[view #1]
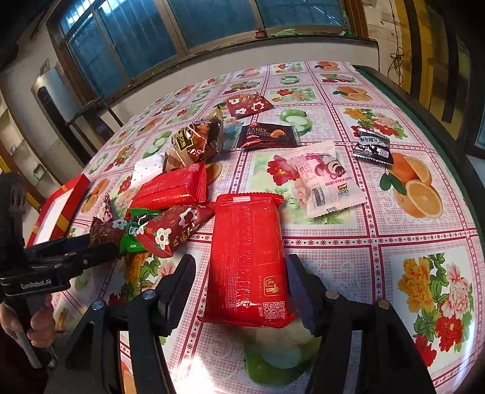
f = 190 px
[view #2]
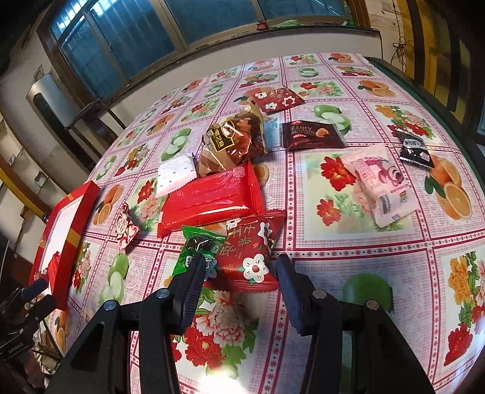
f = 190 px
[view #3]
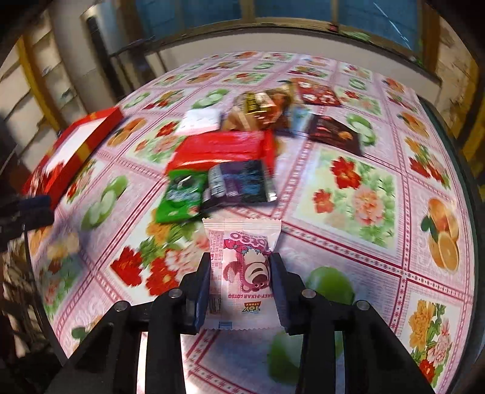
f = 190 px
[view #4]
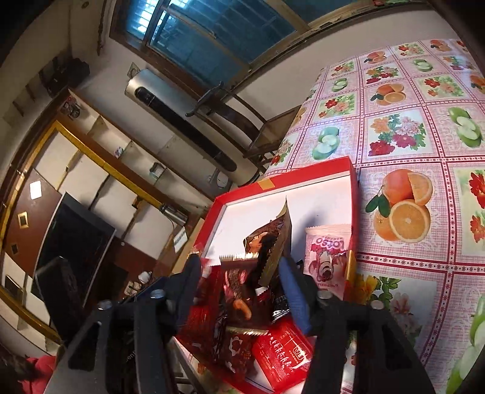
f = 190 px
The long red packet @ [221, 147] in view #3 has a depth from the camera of 17.8 centimeters.
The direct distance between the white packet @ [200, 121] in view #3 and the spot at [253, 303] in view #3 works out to 19.9 centimeters.
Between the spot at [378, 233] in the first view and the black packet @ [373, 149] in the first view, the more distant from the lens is the black packet @ [373, 149] in the first view.
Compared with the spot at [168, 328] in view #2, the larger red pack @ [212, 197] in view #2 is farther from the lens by 10.9 centimeters.
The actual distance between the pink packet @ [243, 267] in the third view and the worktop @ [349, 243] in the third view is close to 8.6 centimeters.
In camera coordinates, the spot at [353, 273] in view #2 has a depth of 10.8 centimeters.
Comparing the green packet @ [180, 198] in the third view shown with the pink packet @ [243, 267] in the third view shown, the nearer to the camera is the pink packet.
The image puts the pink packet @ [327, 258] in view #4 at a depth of 13.9 centimeters.
